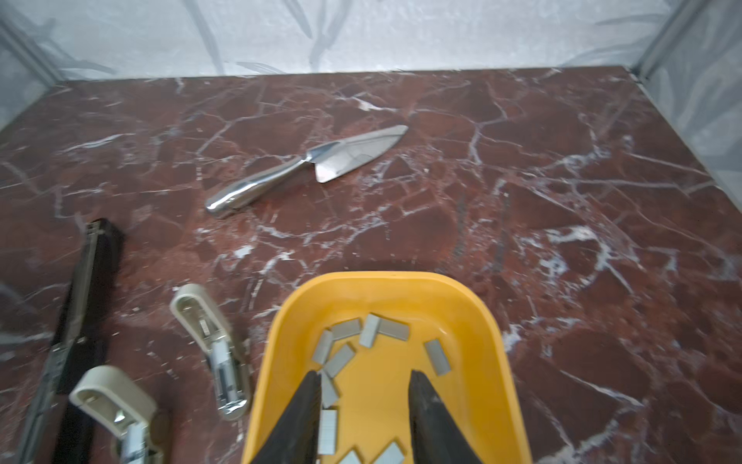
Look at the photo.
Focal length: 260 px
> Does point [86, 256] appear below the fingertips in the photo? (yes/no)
No
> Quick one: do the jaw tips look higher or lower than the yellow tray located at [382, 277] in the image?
Lower
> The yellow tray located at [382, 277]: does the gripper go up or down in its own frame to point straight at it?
Down
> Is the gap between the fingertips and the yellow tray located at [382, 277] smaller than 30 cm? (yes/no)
Yes
